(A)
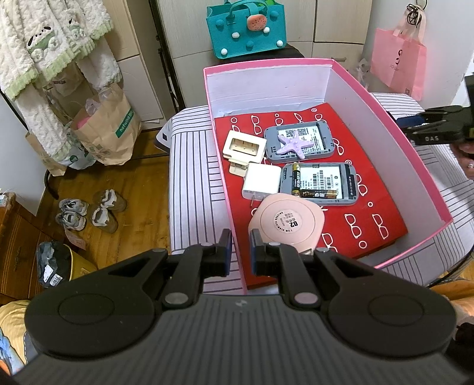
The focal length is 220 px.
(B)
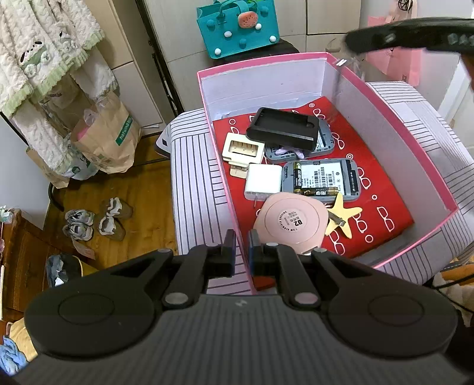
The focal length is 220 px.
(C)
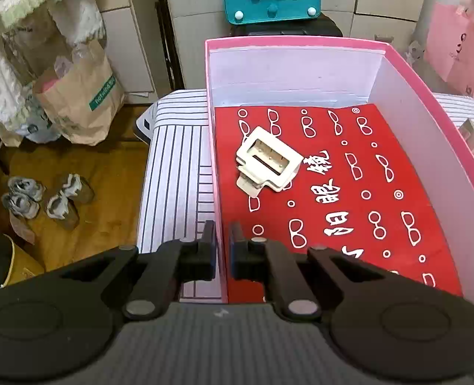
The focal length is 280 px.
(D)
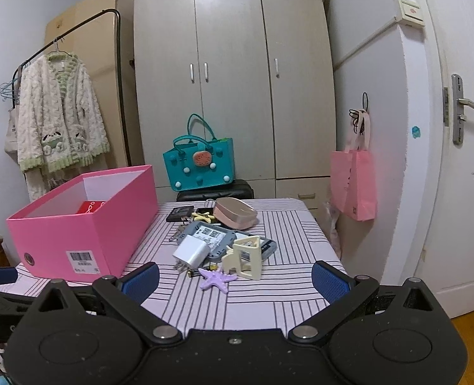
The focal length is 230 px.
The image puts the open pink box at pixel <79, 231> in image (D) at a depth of 252 millimetres.
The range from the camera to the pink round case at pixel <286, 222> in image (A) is 217 millimetres.
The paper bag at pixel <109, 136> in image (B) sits 875 millimetres from the camera.
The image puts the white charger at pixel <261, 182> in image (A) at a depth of 262 millimetres.
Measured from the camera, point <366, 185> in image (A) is 250 millimetres away.
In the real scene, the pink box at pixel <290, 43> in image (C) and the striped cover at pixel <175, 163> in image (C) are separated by 175 millimetres, point to point.
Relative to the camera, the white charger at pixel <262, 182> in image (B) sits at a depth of 260 millimetres.
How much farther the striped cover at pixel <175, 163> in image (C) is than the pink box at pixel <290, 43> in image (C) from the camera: 47 millimetres.
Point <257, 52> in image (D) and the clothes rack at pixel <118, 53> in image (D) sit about 677 millimetres from each other.
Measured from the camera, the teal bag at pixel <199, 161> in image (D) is 1030 millimetres away.
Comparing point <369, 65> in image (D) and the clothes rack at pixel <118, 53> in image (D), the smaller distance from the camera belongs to point <369, 65> in image (D).
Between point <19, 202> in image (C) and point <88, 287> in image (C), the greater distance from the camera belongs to point <19, 202> in image (C).
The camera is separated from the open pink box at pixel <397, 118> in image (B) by 193 millimetres.
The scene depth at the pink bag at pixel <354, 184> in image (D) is 824 millimetres.
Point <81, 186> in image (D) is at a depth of 487 millimetres.
